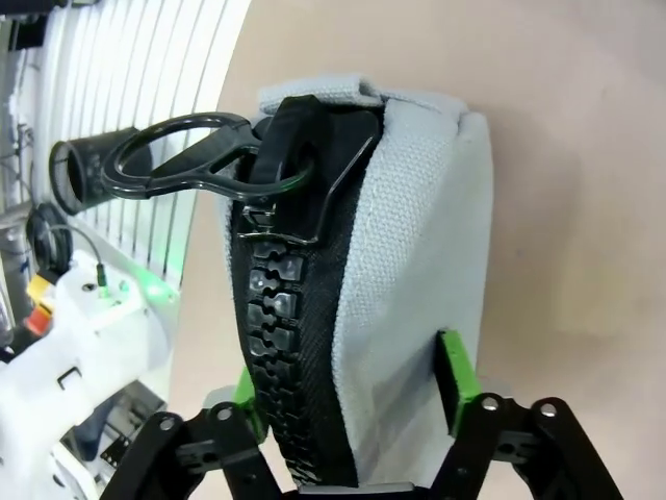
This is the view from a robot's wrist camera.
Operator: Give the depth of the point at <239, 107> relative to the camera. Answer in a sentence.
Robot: It's about 17.1 cm away.
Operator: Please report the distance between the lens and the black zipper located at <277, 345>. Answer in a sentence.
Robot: It's roughly 8.1 cm from the lens.
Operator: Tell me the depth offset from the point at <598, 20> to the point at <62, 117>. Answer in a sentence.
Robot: The point at <62, 117> sits 33.3 cm further back.
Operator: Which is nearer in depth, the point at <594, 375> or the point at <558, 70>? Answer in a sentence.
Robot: It looks like the point at <558, 70> is nearer.
